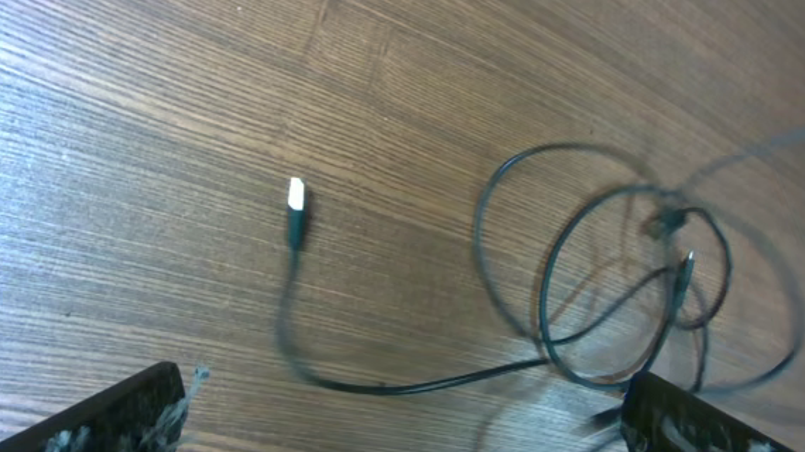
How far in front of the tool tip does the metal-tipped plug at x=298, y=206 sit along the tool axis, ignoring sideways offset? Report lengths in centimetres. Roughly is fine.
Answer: 14
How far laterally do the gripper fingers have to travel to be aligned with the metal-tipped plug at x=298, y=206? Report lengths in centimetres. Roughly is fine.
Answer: left by 5
